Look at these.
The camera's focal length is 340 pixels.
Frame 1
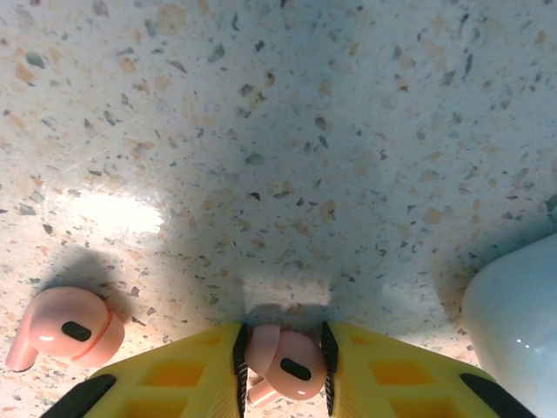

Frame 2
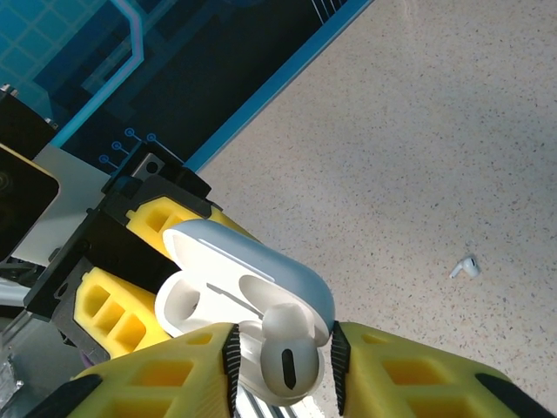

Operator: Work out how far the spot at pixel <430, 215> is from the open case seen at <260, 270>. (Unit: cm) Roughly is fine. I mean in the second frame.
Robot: 41 centimeters.
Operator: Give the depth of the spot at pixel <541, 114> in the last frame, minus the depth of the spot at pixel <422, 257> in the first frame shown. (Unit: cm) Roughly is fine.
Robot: 35 centimeters.
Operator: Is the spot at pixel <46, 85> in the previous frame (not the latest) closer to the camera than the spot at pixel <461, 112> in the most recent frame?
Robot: Yes.
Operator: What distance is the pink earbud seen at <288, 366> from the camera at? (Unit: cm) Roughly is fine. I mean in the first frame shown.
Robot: 8 centimeters.
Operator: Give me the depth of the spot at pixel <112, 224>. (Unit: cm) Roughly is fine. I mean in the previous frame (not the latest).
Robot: 8 centimeters.
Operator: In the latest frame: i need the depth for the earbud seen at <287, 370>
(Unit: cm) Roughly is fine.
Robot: 8 centimeters.
